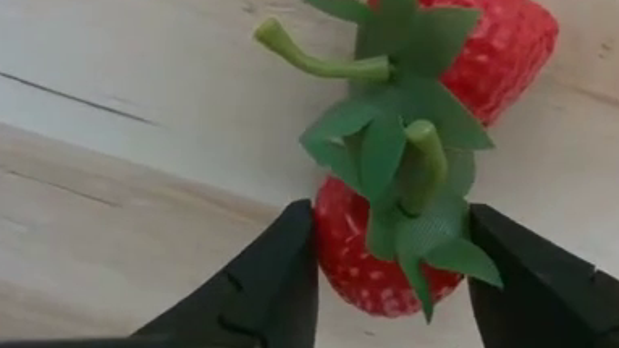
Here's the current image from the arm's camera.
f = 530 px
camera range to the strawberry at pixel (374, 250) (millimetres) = 89
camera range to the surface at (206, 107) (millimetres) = 118
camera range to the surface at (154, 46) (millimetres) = 114
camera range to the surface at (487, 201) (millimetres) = 115
